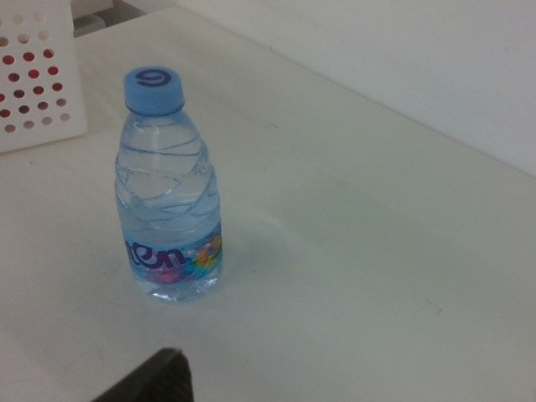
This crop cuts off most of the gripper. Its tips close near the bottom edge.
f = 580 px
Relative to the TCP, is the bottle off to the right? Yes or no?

No.

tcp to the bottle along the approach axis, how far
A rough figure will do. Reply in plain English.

About 10 inches along the axis.

